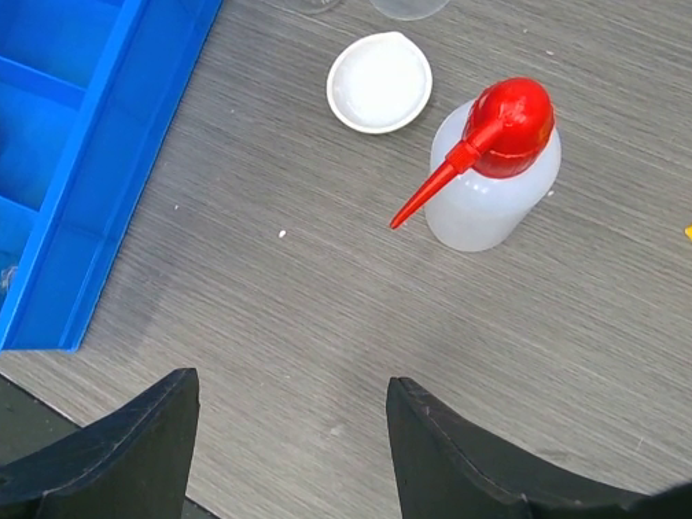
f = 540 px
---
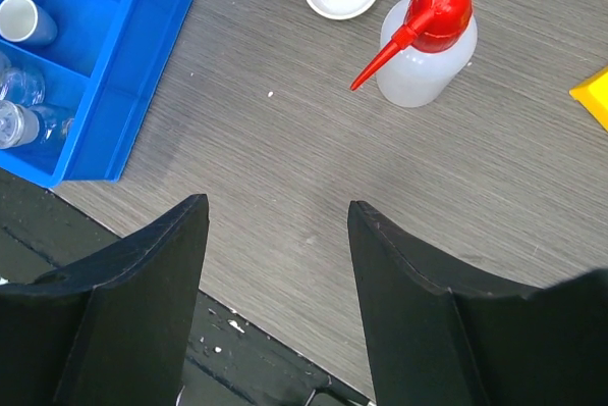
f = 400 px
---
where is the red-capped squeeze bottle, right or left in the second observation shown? right
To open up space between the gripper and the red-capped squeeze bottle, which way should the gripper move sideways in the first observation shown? left
